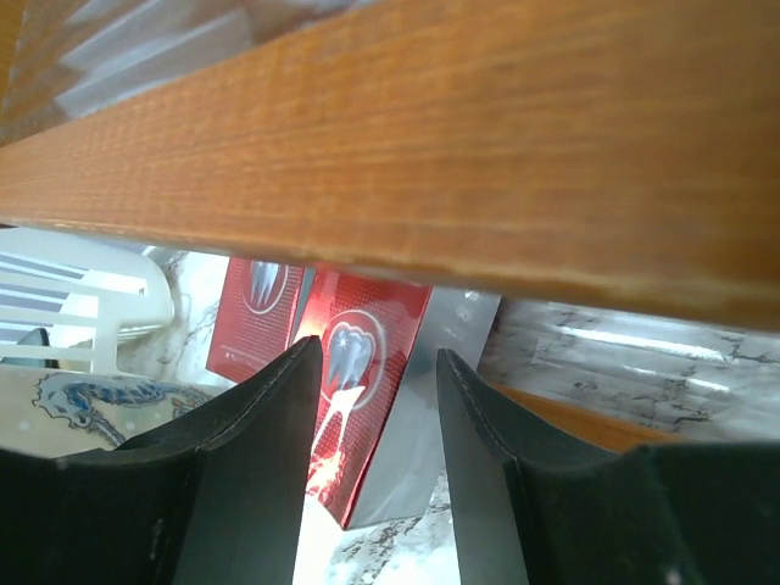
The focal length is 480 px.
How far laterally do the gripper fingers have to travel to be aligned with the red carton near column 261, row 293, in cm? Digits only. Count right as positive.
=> -4.9
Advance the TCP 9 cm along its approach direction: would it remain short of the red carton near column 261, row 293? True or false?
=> False
